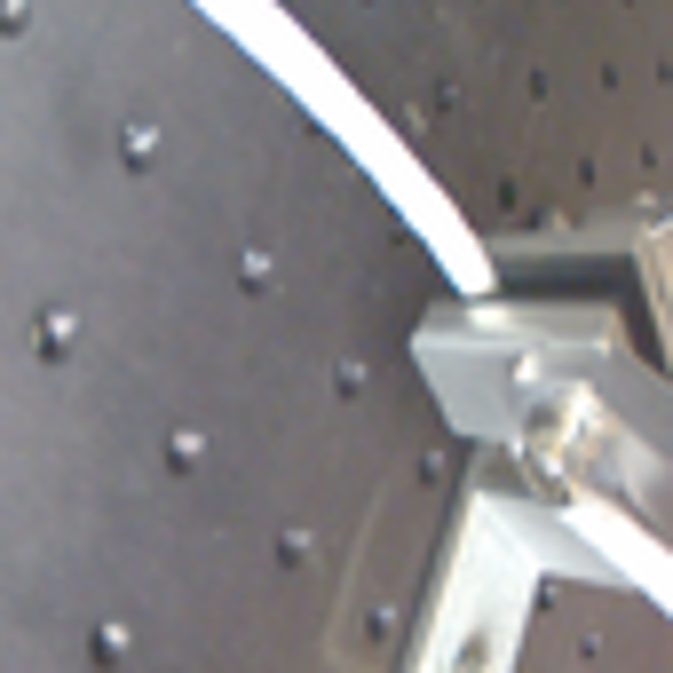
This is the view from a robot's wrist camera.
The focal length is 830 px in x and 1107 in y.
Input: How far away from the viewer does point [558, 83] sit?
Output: 190 mm
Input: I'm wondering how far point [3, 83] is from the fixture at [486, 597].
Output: 118 mm
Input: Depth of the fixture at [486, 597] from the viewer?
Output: 166 mm
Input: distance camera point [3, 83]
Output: 103 mm
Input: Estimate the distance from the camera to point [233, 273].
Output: 128 mm
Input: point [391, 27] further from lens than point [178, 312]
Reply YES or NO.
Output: YES
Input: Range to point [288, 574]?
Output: 135 mm
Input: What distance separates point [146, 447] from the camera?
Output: 118 mm
